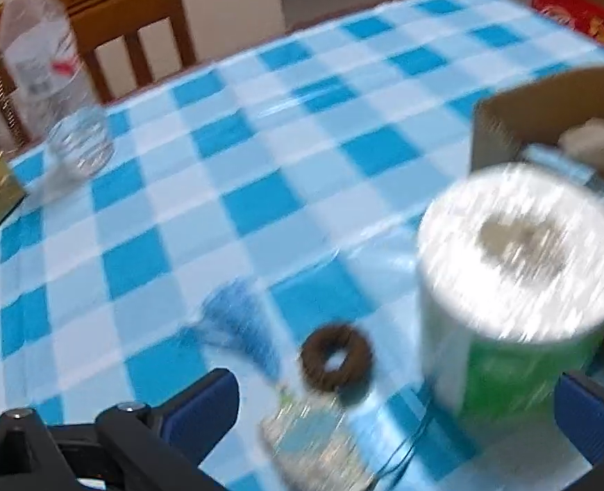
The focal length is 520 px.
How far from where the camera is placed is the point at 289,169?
0.44 meters

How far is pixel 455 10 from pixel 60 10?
1.563 ft

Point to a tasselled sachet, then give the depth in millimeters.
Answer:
(316, 445), 259 millimeters

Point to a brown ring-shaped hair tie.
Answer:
[337, 356]

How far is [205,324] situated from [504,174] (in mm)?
215

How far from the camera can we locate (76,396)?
327 millimetres

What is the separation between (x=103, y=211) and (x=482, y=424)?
0.36 metres

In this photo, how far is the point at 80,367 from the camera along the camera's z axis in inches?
13.48

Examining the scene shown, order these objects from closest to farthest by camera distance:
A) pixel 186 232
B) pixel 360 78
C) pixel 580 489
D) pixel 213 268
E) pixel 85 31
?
pixel 580 489
pixel 213 268
pixel 186 232
pixel 360 78
pixel 85 31

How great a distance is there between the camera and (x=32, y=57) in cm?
39.0

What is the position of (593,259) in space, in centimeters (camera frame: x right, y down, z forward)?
(12.7, 0.6, 20.1)

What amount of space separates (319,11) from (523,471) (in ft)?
8.66

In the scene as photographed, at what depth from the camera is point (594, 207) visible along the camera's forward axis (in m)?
0.22

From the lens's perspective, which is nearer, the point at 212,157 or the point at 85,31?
the point at 212,157

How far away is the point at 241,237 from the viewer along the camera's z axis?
39.4 centimetres

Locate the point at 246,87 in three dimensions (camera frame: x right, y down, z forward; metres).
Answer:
(-0.065, -0.170, 0.546)

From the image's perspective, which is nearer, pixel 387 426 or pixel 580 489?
pixel 580 489

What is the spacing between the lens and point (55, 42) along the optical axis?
1.301 ft

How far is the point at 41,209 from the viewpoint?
0.48m
